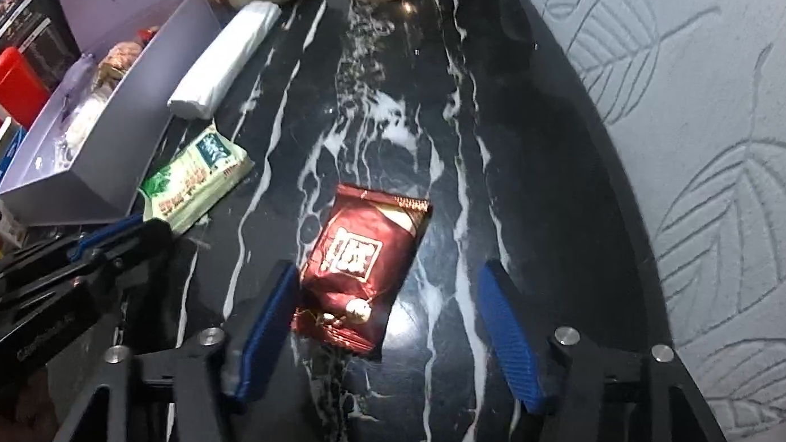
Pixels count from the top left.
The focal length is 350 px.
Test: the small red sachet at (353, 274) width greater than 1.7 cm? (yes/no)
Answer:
Yes.
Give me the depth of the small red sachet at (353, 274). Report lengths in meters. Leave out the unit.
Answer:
0.123
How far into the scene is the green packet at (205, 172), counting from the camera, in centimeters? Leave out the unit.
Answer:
17.5
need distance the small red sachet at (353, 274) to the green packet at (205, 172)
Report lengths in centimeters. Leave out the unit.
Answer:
11.0
